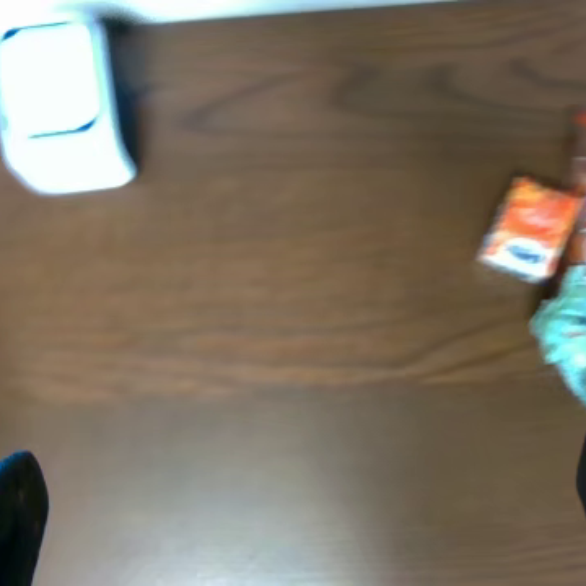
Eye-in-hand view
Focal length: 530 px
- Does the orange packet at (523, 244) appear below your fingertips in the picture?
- Nope
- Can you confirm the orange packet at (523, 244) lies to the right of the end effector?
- Yep
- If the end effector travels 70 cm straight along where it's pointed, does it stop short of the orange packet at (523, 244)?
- Nope
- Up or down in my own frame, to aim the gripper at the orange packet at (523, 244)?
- Down
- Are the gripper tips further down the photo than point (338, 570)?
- Nope
